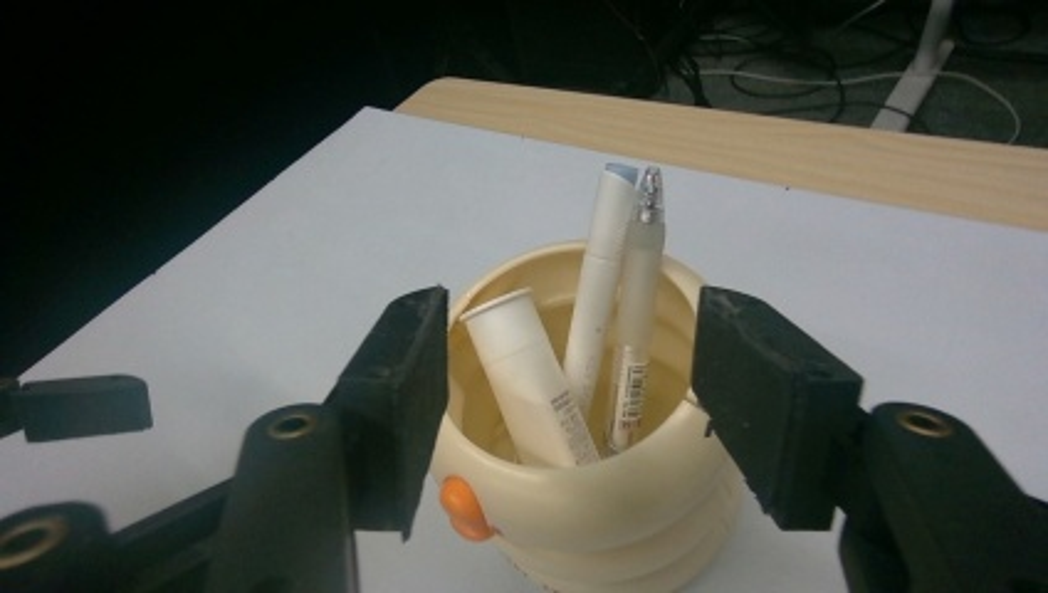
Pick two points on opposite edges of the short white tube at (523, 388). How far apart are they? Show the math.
True size ≈ 2.2 cm
Opposite edges: (497, 399), (561, 373)
Size in the image = √((561 - 497)² + (399 - 373)²) = 69 px
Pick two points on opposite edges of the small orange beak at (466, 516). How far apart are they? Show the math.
True size ≈ 1.8 cm
Opposite edges: (445, 478), (480, 540)
Size in the image = √((480 - 445)² + (540 - 478)²) = 71 px
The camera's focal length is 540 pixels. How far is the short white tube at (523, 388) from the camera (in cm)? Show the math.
Depth = focal length × true size / size in the image = 540 × 2.2 / 69 = 17.2 cm
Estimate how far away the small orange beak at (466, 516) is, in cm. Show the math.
Depth = focal length × true size / size in the image = 540 × 1.8 / 71 = 13.7 cm
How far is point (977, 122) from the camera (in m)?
1.16
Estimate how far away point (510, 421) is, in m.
0.17
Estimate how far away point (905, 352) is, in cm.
22.7
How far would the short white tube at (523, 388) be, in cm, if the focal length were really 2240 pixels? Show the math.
Depth = focal length × true size / size in the image = 2240 × 2.2 / 69 = 71.4 cm
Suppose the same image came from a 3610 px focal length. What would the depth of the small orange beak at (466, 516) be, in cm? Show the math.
Depth = focal length × true size / size in the image = 3610 × 1.8 / 71 = 91.5 cm
